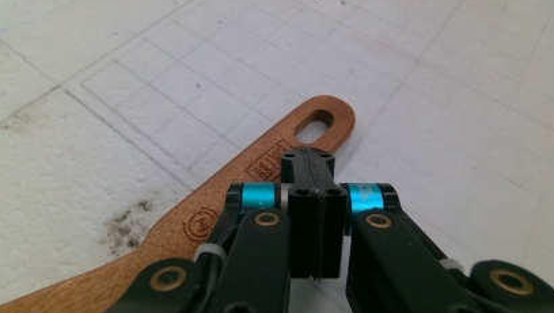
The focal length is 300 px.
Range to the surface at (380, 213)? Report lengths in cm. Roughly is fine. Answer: 7 centimetres
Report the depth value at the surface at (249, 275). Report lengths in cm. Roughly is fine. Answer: 5 centimetres
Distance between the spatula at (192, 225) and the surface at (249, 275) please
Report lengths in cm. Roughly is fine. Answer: 4 centimetres
